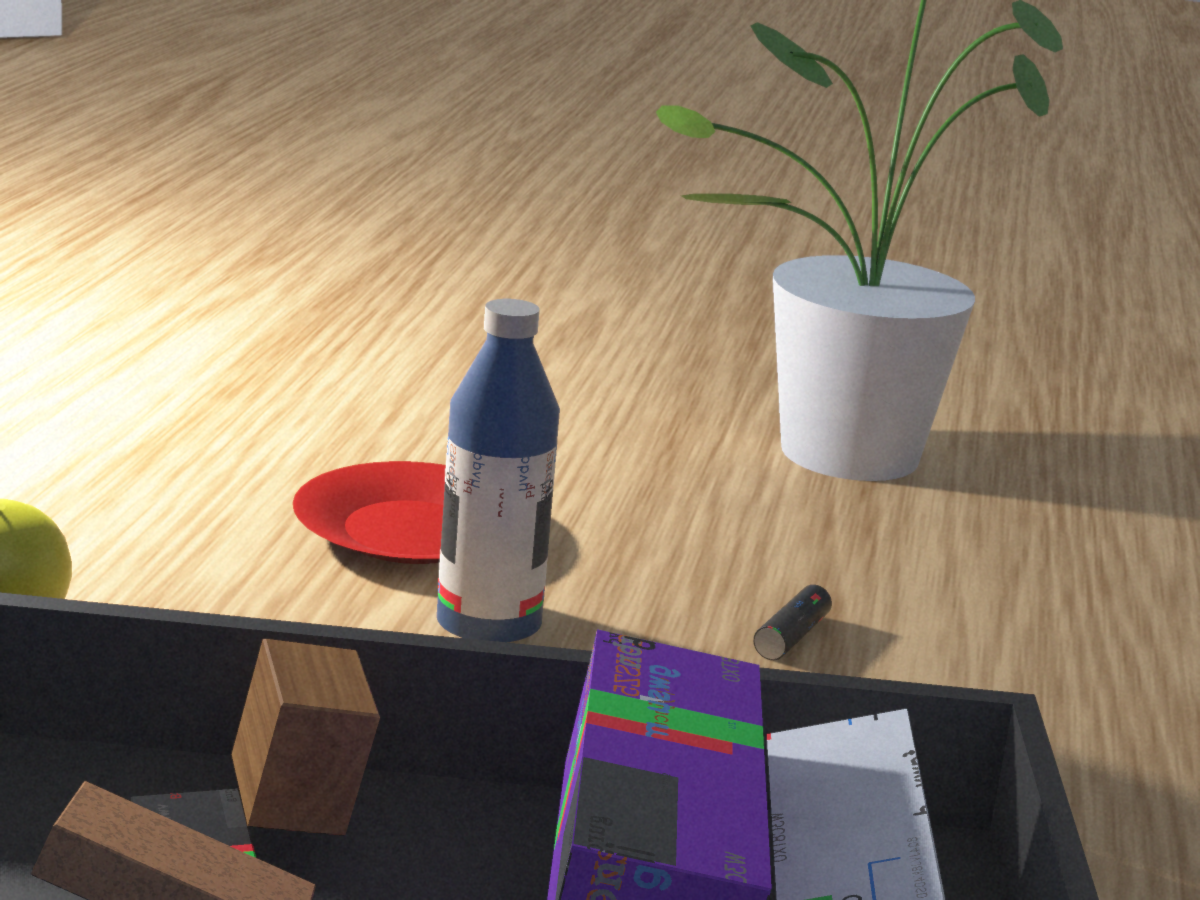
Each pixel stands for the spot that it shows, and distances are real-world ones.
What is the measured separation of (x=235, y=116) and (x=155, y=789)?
1.41 meters

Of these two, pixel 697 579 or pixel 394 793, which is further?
pixel 697 579

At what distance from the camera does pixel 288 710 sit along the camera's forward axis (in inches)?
35.43

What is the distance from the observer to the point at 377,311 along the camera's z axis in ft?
5.63

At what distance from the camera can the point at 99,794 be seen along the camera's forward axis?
859mm

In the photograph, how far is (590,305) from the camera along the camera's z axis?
70.08 inches

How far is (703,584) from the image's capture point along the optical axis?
50.48 inches

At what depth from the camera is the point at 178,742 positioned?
1.04 metres

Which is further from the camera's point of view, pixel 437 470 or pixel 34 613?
pixel 437 470

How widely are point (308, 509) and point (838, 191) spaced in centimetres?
106.7

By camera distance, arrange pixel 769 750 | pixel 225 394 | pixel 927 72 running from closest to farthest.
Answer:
1. pixel 769 750
2. pixel 225 394
3. pixel 927 72

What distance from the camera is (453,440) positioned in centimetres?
115.6

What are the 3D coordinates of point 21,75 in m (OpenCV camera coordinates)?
(-0.666, -0.431, 2.391)

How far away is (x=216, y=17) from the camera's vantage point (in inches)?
110.50

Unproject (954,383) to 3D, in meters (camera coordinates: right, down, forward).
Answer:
(0.285, -0.054, 1.674)

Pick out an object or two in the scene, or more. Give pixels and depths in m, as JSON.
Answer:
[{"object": "bottle", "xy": [499, 484], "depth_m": 1.149}, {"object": "plate", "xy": [378, 509], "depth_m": 1.335}]

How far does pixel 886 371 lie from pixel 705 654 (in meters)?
0.52

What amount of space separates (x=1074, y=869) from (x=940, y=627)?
0.38 m
